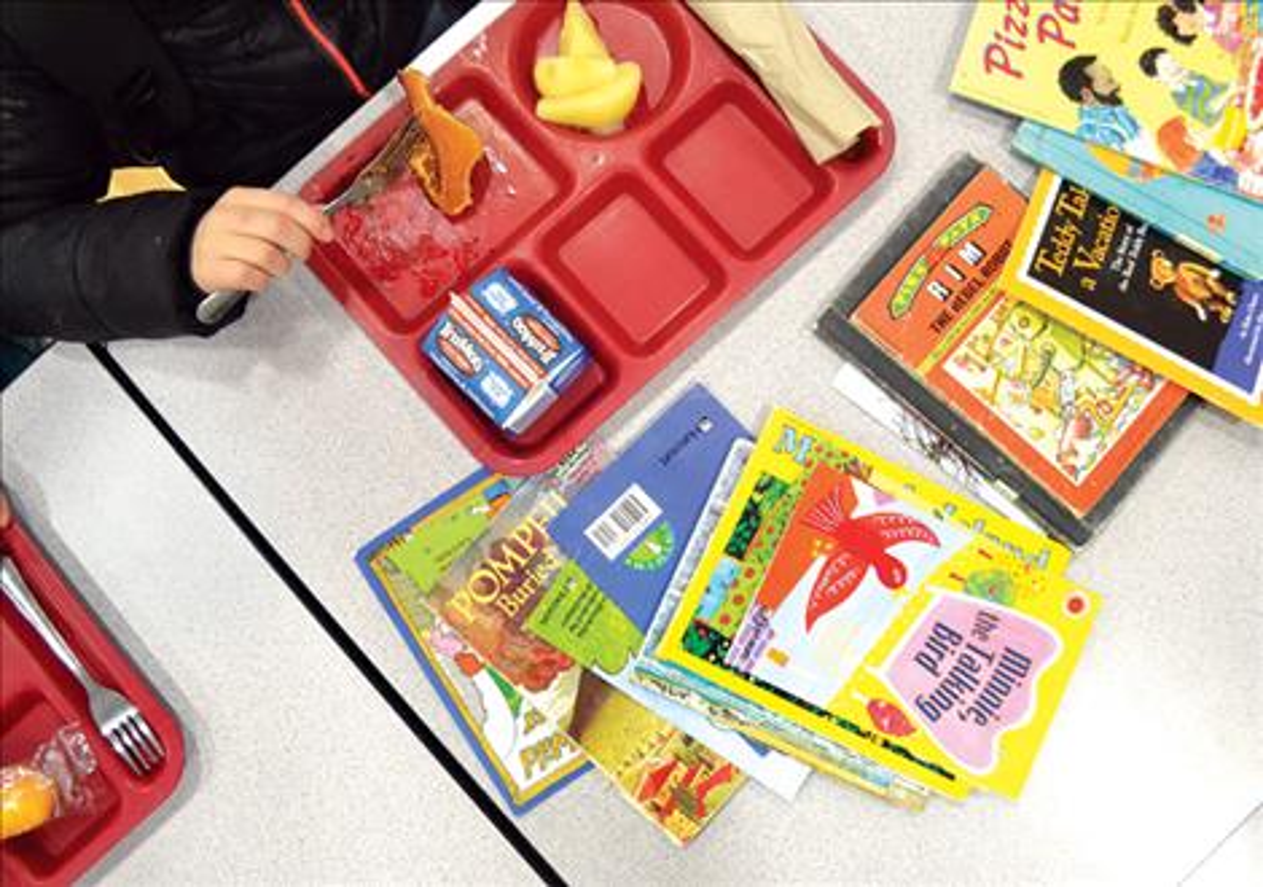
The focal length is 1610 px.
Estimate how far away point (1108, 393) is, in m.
1.003
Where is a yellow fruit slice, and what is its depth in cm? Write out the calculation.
Pixel: (595, 103)
Edge pixels: (541, 119), (638, 87)
Size in pixels = √((638 − 541)² + (119 − 87)²) = 102 px
Real size ≈ 6.5 cm
Distance = focal length × real size / size in pixels = 1610 × 6.5 / 102 = 102.6 cm
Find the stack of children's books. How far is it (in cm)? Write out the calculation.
Pixel: (737, 619)
Edge pixels: (372, 581), (1081, 646)
Size in pixels = √((1081 − 372)² + (646 − 581)²) = 712 px
Real size ≈ 44.0 cm
Distance = focal length × real size / size in pixels = 1610 × 44.0 / 712 = 99.5 cm
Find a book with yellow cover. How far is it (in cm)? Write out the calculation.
Pixel: (882, 614)
Edge pixels: (721, 528), (1054, 705)
Size in pixels = √((1054 − 721)² + (705 − 528)²) = 377 px
Real size ≈ 23.1 cm
Distance = focal length × real size / size in pixels = 1610 × 23.1 / 377 = 98.6 cm
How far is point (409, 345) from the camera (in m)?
1.023
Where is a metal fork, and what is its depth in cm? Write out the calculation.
Pixel: (337, 202)
Edge pixels: (202, 321), (420, 130)
Size in pixels = √((420 − 202)² + (321 − 130)²) = 290 px
Real size ≈ 18.5 cm
Distance = focal length × real size / size in pixels = 1610 × 18.5 / 290 = 102.7 cm
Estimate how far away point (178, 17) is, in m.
1.009
